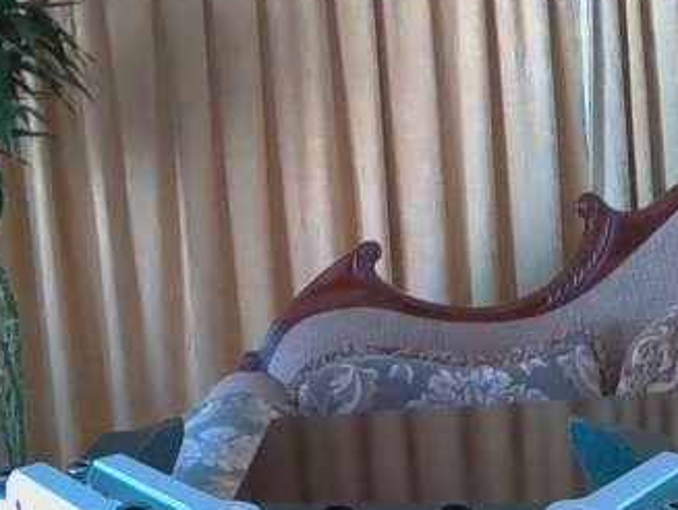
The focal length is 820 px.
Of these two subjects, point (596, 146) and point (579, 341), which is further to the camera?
point (596, 146)

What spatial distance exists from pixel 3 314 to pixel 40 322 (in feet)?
2.074

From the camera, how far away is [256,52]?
8.394ft

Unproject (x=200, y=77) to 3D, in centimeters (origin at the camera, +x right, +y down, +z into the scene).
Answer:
(-43.8, -56.0, 257.1)

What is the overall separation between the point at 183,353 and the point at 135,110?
800 millimetres

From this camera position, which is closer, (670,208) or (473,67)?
(670,208)

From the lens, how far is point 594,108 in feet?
8.243

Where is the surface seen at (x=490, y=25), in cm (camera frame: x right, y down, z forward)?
(46.7, -70.7, 250.9)

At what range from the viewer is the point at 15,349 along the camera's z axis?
6.787ft

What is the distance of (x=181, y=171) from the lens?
2.609 m

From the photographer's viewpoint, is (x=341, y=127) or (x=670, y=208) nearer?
(x=670, y=208)

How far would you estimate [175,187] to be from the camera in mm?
2616

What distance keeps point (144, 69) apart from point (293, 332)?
1.069 metres

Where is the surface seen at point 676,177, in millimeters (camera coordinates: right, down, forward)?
(1051, -242, 2530)

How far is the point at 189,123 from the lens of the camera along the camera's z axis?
2588 millimetres

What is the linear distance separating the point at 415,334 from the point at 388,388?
0.232 metres

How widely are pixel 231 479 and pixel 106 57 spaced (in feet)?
5.525

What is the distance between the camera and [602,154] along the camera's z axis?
8.272 feet

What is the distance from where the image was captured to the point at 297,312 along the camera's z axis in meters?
2.065

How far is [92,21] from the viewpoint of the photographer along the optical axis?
256.0 cm

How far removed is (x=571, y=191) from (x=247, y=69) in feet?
3.537
